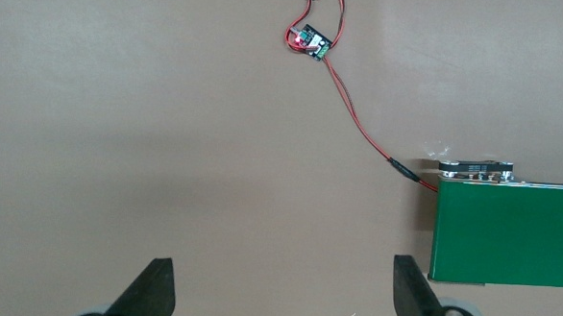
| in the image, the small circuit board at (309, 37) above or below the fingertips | above |
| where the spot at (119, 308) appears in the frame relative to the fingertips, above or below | below |
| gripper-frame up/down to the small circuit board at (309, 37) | 15.7 centimeters up |
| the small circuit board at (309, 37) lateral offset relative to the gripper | 1.0 centimeters to the right |
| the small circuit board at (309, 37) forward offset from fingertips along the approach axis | 41.6 centimeters |
